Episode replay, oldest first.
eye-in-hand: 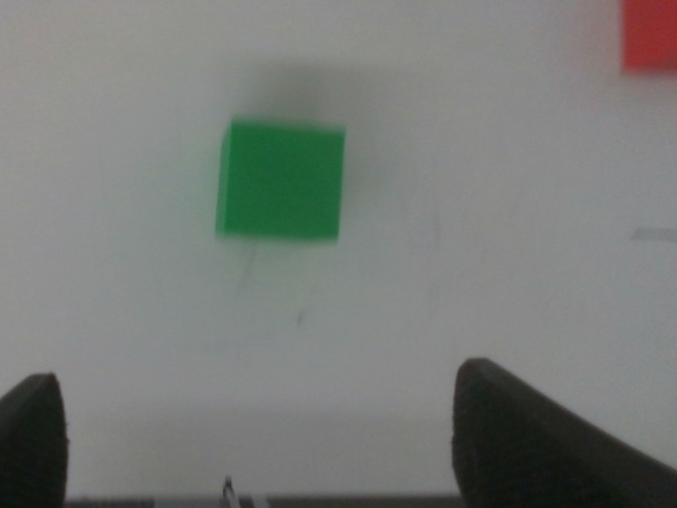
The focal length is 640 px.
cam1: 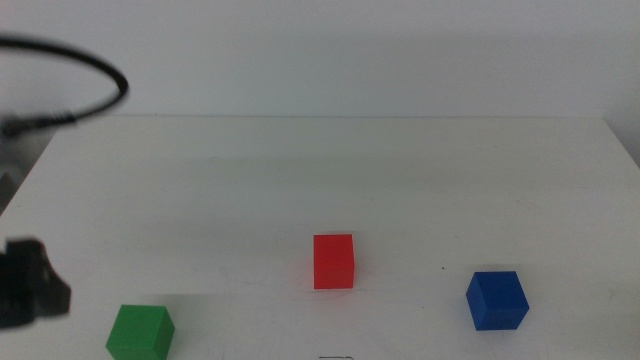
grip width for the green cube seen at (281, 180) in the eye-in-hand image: 0.052 meters.
